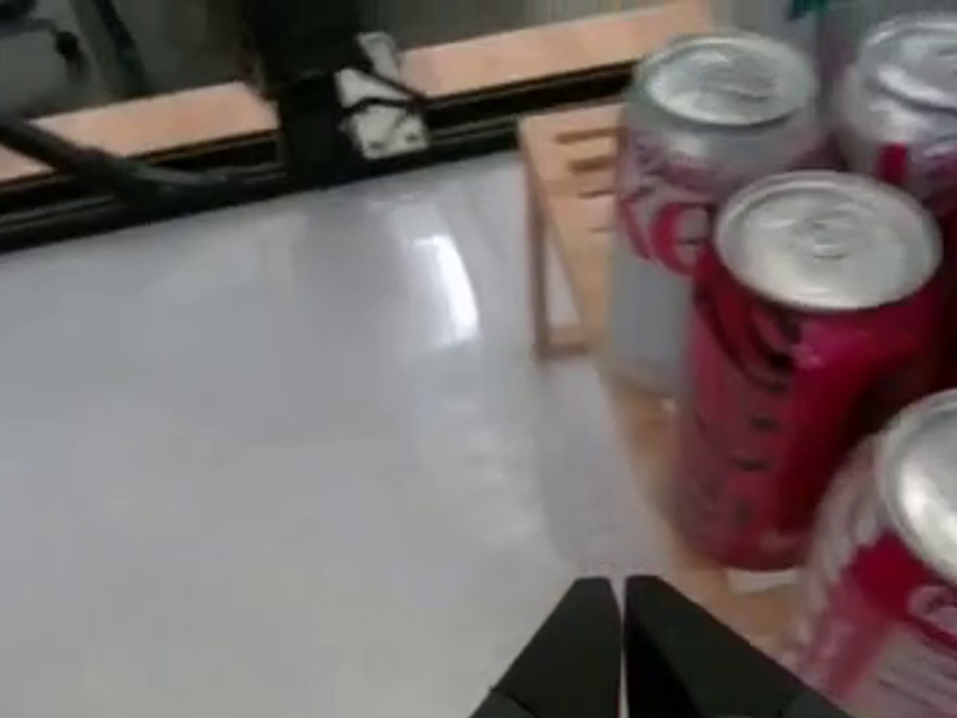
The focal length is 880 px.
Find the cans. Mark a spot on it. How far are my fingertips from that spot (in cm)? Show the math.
Where the fingertips would meet: at (618, 635), depth ≈ 10.9 cm
Cans: at (818, 353), depth ≈ 21.4 cm
Forward = object depth - fingertip depth = 21.4 - 10.9 = 10.5 cm
Right of the fingertips ≈ 5.9 cm
Down from the fingertips ≈ -5.1 cm
Distance = √(forward² + right² + down²) = √(10.5² + 5.9² + (-5.1)²) = 13.1 cm
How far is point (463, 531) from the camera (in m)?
0.53
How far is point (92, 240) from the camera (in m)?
0.70
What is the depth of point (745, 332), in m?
0.22
